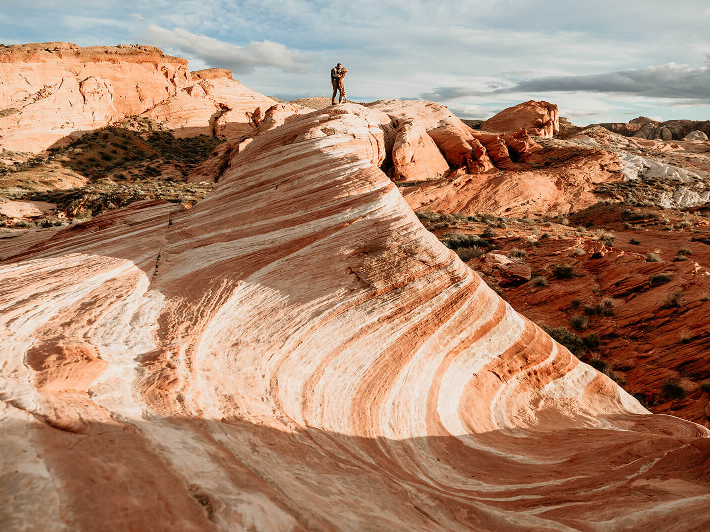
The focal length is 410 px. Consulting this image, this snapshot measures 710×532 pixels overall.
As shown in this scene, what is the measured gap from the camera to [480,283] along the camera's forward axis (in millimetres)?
7894

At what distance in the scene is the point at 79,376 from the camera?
3799 mm

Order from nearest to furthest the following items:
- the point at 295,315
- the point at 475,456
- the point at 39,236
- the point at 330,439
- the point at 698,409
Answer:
the point at 330,439 → the point at 475,456 → the point at 295,315 → the point at 698,409 → the point at 39,236

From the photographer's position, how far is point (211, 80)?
60371mm

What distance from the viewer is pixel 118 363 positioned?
14.6 ft

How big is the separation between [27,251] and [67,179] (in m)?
31.0

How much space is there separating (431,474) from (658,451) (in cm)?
279

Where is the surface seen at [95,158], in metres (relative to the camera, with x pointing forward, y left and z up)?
(41.01, 26.03, 10.77)

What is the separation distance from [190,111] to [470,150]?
127 feet

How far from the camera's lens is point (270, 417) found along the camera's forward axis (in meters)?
4.24

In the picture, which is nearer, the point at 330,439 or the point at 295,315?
the point at 330,439

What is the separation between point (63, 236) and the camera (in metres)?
9.53

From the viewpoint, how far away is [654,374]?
9.80 m

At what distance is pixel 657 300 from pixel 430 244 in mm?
8741

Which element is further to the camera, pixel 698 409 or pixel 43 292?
pixel 698 409

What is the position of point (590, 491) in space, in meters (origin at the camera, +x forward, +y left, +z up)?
(4.17, -2.39, -2.29)

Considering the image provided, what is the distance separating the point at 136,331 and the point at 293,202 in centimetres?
404

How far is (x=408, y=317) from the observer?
21.3 ft

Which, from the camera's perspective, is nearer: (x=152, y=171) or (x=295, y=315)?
(x=295, y=315)

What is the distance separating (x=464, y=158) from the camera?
33.4 metres

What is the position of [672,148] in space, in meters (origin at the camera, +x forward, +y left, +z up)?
(58.04, -44.86, 16.58)

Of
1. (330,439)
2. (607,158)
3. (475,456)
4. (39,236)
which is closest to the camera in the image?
(330,439)

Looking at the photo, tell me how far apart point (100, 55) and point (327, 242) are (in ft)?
194
